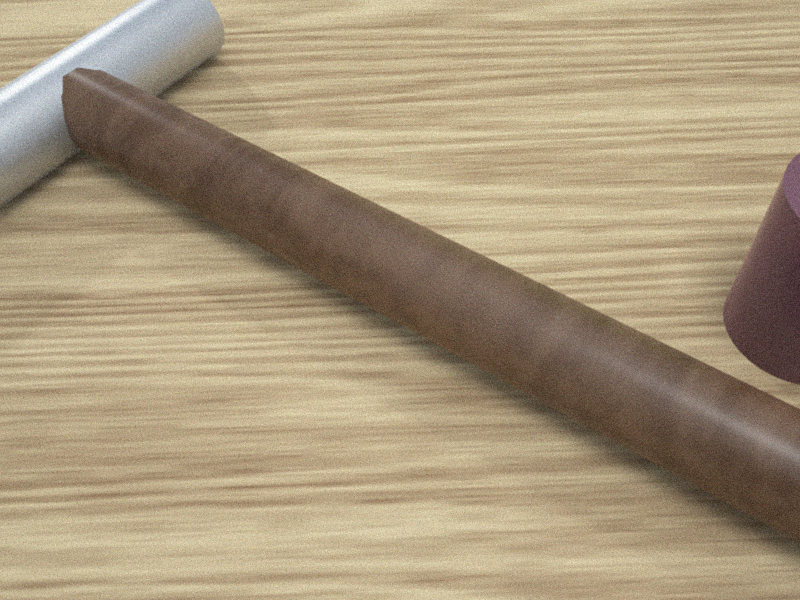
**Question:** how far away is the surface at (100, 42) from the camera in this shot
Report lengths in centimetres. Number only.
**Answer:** 25.0

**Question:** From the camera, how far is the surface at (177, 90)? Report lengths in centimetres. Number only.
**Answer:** 27.8

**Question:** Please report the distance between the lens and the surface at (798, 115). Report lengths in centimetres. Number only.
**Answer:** 26.2

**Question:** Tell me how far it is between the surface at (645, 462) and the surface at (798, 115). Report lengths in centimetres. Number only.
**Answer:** 14.3

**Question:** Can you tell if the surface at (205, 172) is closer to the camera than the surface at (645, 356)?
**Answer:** No.

